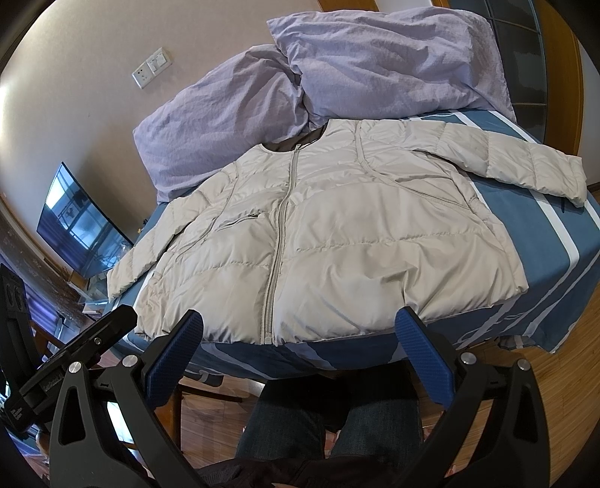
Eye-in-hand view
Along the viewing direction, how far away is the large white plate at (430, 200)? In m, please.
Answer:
No large white plate visible.
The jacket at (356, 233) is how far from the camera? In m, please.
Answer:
0.251m.
